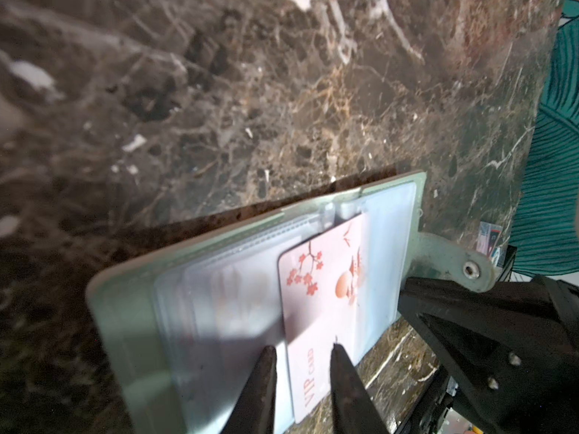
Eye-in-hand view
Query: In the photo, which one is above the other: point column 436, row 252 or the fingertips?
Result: In the photo, point column 436, row 252 is above the fingertips.
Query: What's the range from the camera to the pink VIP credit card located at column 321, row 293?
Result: The pink VIP credit card located at column 321, row 293 sits about 0.109 m away.
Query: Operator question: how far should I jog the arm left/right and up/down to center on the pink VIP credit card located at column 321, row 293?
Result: Move the gripper 0.010 m right and 0.010 m up.
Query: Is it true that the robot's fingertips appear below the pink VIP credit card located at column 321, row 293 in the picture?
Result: Yes.
